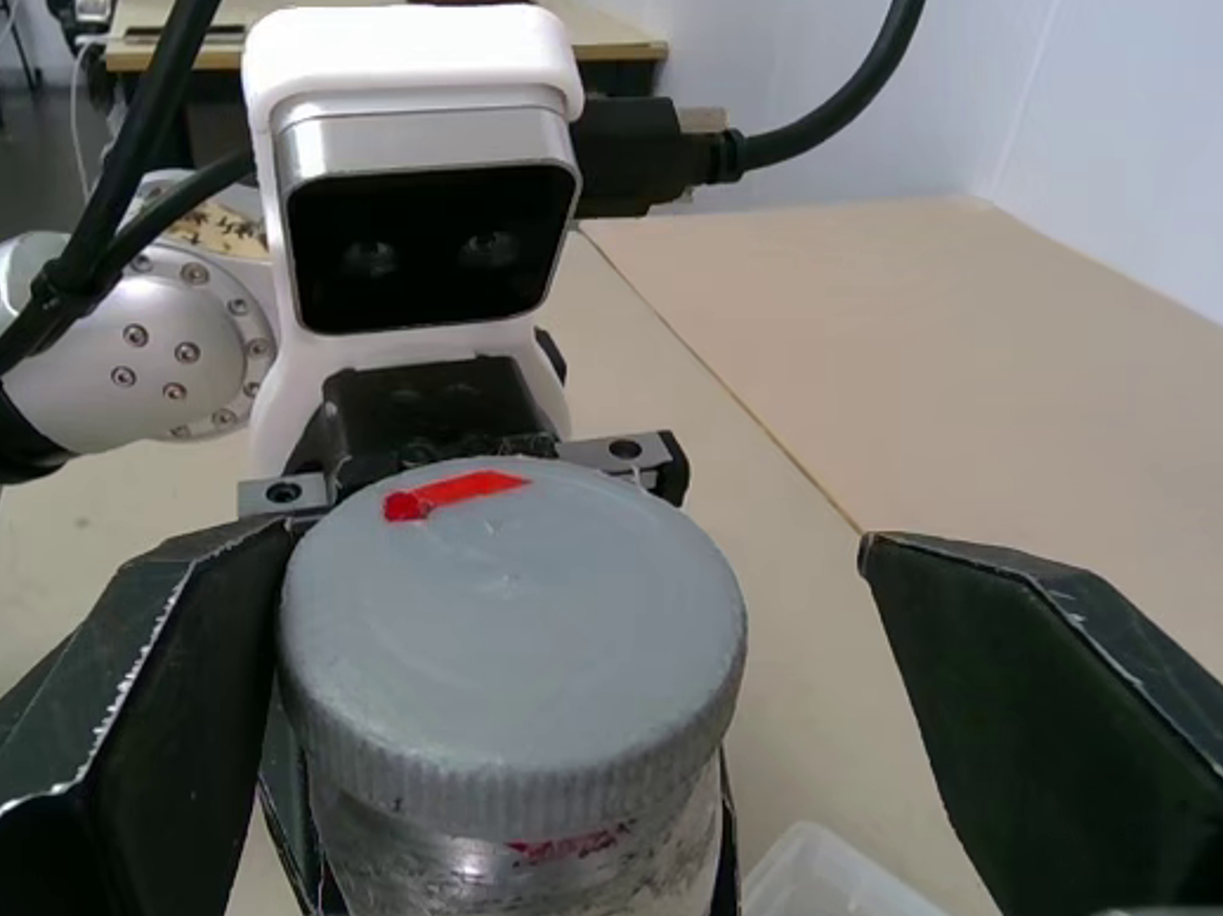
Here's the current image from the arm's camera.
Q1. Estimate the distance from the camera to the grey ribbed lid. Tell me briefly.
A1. The depth is 9.2cm.

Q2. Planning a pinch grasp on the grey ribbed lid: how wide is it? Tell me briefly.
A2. It measures about 4.3cm.

